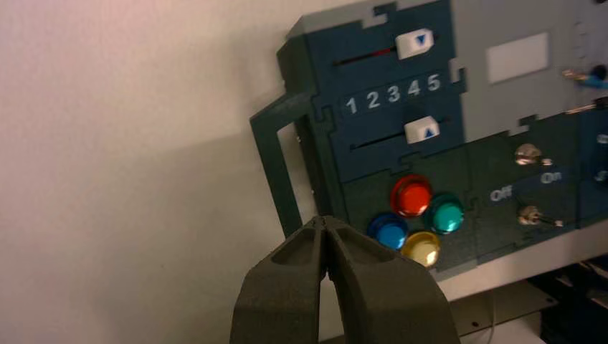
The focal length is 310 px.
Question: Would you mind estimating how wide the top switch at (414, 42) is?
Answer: ~14 millimeters

